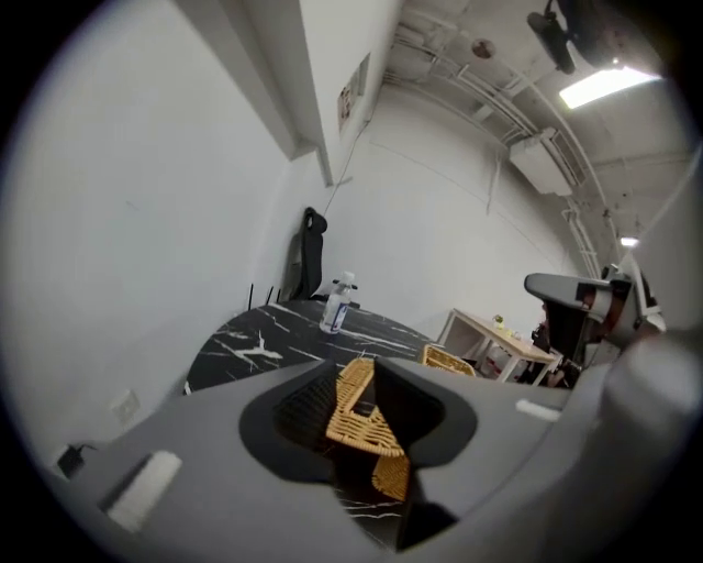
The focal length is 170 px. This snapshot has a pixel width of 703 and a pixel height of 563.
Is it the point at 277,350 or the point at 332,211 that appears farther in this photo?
the point at 332,211

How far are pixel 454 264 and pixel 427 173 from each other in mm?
1031

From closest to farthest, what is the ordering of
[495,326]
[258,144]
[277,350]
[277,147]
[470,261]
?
[277,350] → [258,144] → [277,147] → [495,326] → [470,261]

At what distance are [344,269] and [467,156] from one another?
6.503 ft

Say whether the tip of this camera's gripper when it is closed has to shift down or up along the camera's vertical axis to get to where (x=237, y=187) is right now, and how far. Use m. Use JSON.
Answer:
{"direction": "up", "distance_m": 0.396}

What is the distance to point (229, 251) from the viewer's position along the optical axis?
1.965 feet

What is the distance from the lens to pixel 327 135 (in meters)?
0.71

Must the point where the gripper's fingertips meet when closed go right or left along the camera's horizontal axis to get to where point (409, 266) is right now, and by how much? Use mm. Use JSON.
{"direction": "right", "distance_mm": 569}

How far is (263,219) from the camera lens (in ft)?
2.57

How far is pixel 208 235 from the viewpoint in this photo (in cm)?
45.0

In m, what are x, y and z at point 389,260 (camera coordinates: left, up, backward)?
(-0.363, 0.189, -1.625)

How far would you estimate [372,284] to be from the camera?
166.1 cm

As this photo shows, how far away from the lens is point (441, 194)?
153.0 centimetres

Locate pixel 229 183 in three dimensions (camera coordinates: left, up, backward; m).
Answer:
(0.429, 0.332, -0.445)

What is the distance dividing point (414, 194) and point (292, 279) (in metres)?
1.44

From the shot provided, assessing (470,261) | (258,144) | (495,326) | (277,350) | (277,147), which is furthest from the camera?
(470,261)

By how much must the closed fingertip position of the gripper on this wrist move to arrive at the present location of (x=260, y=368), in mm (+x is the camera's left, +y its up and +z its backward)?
(166, -101, -131)

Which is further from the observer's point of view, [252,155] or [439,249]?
[439,249]

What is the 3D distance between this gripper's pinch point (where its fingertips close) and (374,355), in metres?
0.34

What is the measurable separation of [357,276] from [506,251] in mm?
1999

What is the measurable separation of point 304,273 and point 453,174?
73.65 inches

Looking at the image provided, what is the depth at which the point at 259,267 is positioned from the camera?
34.70 inches

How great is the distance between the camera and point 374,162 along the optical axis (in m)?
1.44

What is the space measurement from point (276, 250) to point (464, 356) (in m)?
2.57

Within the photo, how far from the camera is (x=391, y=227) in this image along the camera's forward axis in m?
1.57

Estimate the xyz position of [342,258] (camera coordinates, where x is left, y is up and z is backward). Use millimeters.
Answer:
(107, 194, -1596)
